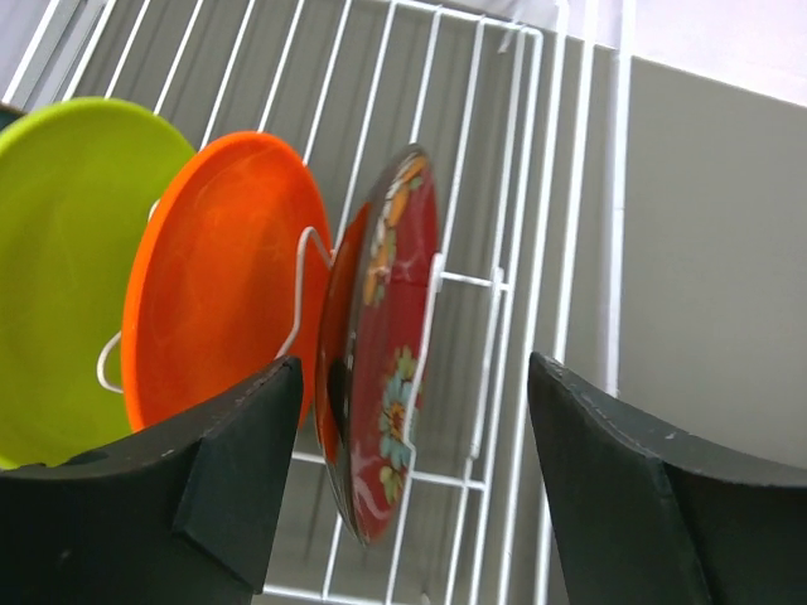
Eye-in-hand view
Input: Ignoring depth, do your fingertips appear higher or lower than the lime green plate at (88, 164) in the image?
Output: In the image, the fingertips appear lower than the lime green plate at (88, 164).
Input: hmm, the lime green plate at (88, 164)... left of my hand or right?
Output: Pretty sure it's left.
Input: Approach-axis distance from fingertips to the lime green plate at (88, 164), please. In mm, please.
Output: It's 73mm.
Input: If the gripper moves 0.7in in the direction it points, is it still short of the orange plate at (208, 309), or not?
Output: yes
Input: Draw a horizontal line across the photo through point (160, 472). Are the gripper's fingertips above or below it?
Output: In the photo, the gripper's fingertips are above point (160, 472).
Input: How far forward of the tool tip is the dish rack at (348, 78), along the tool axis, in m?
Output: Around 0.247m forward.
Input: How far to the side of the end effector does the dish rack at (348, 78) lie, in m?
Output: About 0.045m left, I think.
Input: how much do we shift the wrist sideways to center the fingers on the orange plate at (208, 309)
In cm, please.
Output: 7.4cm left, approximately.
